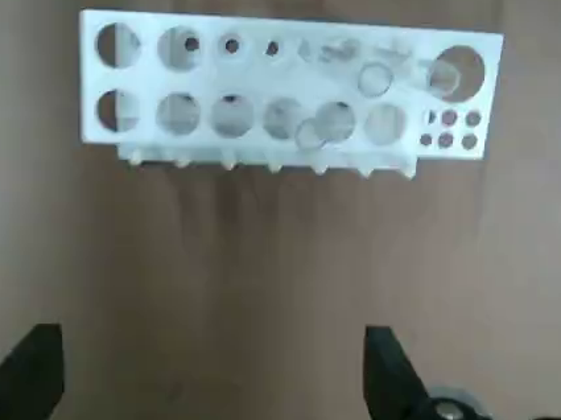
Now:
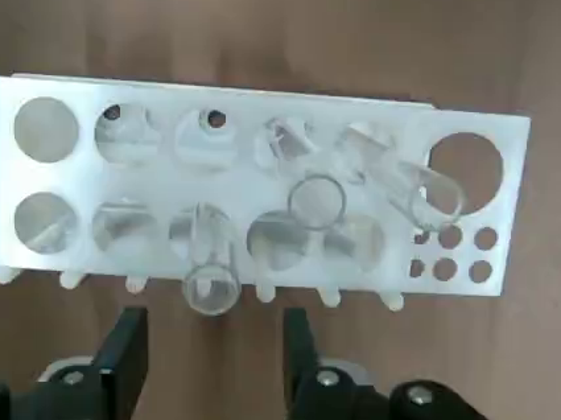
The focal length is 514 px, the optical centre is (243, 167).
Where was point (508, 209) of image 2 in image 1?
[488, 99]
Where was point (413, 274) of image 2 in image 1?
[425, 143]
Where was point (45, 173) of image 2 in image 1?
[179, 80]
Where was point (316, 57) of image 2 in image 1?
out of view
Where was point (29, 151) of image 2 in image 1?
[167, 65]
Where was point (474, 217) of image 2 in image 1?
[465, 104]
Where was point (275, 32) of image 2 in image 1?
out of view
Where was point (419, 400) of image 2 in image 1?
on the gripper
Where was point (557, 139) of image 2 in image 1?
[528, 57]
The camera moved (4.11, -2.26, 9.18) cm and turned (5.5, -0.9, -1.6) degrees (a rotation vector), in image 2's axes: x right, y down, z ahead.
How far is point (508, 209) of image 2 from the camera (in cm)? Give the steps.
Same point in image 1: (488, 99)
Lens distortion: small
With the camera's turn undone = (488, 99) rotated by (-5.5, 0.9, 1.6) degrees = (497, 155)
Shift in y = 155 - 209 = -54 px
Pixels from centre = 155 - 167 = -12 px
Depth = (focal length * move down - pixels from centre * move ahead) / shift = (514 * (-2.26) - (-12) * 9.18) / (-54) = (-1161.64 - (-110.16)) / (-54) = -1051.48 / (-54) = 19.5 cm
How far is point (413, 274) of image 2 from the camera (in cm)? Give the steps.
Same point in image 1: (425, 143)
Lens distortion: small
With the camera's turn undone = (425, 143) rotated by (-5.5, 0.9, 1.6) degrees = (434, 198)
Shift in y = 198 - 274 = -76 px
Pixels from centre = 198 - 167 = 31 px
Depth = (focal length * move down - pixels from centre * move ahead) / shift = (514 * (-2.26) - 31 * 9.18) / (-76) = (-1161.64 - 284.58) / (-76) = -1446.22 / (-76) = 19.0 cm
